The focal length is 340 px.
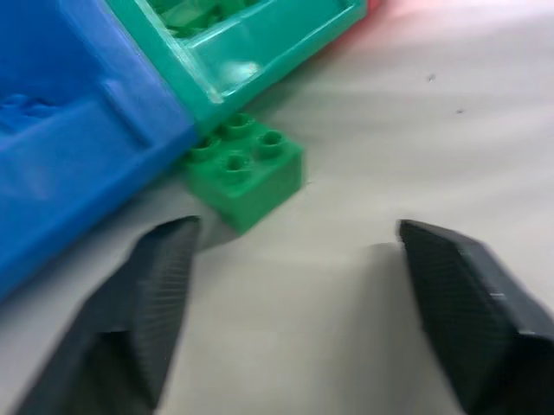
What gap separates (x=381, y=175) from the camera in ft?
0.437

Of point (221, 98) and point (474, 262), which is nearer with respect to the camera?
point (474, 262)

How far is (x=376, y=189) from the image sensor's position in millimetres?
128

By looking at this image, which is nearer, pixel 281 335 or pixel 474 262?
pixel 474 262

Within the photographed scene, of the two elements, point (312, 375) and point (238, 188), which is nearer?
point (312, 375)

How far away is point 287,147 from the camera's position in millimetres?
118

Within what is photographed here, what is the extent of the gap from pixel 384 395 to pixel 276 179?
7.0 centimetres

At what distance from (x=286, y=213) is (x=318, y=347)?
0.162 feet

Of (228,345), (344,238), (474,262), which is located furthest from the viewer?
(344,238)

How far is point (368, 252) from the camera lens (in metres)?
0.110

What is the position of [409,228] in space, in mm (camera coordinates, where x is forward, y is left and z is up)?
(100, -39, -6)

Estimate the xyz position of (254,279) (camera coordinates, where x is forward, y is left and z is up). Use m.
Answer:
(0.107, 0.007, -0.022)

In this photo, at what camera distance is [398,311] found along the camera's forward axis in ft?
0.311

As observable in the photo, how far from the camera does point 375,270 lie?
0.345 feet

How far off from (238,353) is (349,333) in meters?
0.030

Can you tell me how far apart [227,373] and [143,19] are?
0.339 feet

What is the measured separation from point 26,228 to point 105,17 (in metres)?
0.062

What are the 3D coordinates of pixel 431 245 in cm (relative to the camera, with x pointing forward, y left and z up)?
(8.5, -3.9, -0.9)

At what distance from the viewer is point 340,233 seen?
11.7 cm

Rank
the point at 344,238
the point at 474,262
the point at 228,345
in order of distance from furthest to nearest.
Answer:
the point at 344,238 → the point at 228,345 → the point at 474,262

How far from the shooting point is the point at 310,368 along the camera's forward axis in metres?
0.087

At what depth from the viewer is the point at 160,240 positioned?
0.282 ft

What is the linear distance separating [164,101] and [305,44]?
0.224 ft
